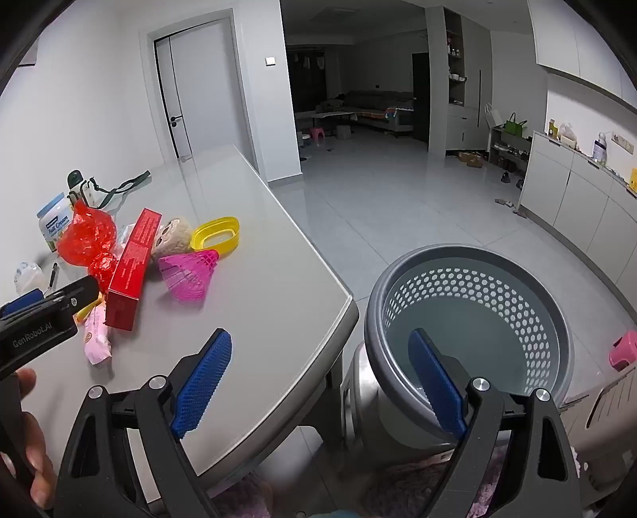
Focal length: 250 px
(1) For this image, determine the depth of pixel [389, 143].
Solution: 347.5 centimetres or so.
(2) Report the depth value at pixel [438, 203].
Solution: The camera is 184.2 centimetres from pixel [438, 203].
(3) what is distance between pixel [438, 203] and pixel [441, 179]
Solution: ~64.0 centimetres
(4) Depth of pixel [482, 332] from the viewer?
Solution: The depth is 31.8 centimetres.
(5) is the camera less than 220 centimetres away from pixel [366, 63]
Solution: No.
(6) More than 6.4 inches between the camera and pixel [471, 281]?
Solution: Yes.
